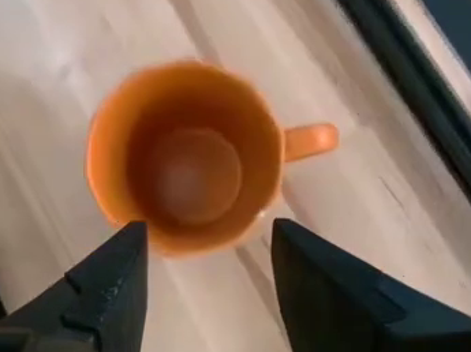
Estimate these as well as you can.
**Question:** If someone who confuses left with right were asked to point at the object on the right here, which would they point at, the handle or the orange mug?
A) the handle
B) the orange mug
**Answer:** B) the orange mug

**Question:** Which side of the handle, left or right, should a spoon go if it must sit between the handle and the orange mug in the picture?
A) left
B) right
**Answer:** A) left

